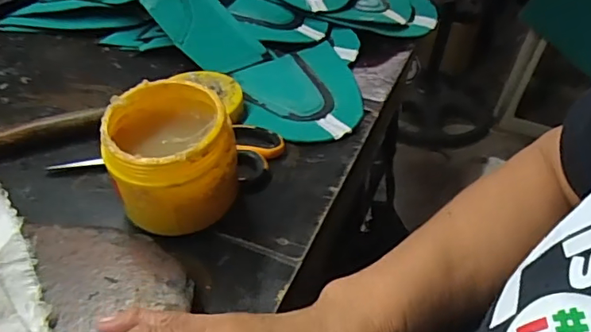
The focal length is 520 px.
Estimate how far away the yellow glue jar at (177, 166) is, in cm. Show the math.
Endpoints: (169, 78), (168, 236)
Physical size: about 12.0 cm
Size in pixels = sqrt((169 - 168)^2 + (236 - 78)^2) = 158 px
Depth = focal length * physical size / size in pixels = 520 * 12.0 / 158 = 39.5 cm
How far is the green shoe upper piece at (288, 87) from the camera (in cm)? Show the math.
Endpoints: (244, 121), (357, 83)
Physical size: about 13.1 cm
Size in pixels = sqrt((357 - 244)^2 + (121 - 83)^2) = 119 px
Depth = focal length * physical size / size in pixels = 520 * 13.1 / 119 = 57.2 cm
